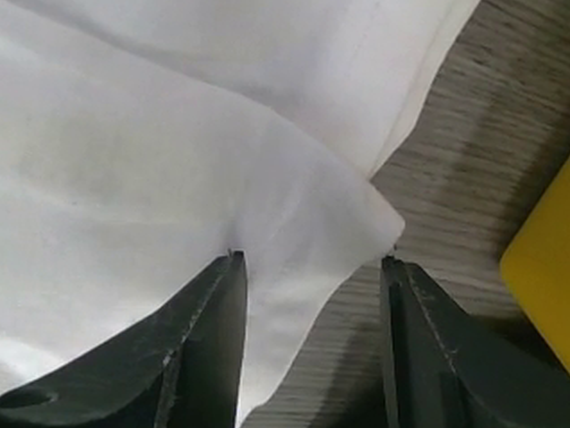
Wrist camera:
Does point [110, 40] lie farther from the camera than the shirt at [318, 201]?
no
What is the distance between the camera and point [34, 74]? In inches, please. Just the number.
4.9
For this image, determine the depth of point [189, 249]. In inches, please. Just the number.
5.9
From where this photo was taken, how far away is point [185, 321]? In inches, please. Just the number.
4.1
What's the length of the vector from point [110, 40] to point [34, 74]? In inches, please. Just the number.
0.6
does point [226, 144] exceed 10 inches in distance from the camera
no
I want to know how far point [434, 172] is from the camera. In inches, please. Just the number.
6.6
